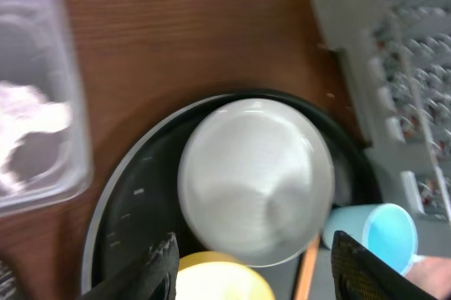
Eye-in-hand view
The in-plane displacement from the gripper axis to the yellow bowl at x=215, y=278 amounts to 39 millimetres to the left and 152 millimetres down.
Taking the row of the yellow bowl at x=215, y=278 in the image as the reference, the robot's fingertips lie above it.
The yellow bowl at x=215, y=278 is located 190 millimetres from the end effector's fingertips.
